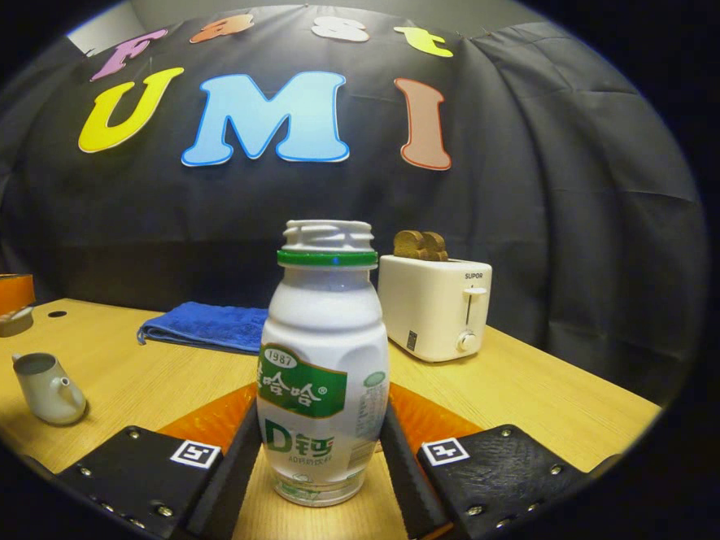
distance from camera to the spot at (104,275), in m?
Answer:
0.396m.
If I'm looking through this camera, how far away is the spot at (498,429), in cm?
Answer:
7.1cm.
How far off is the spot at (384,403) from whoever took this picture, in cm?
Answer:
10.1cm.
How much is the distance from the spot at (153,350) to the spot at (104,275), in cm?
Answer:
34.5cm.
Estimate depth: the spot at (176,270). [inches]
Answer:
17.7in.
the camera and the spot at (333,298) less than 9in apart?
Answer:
Yes.
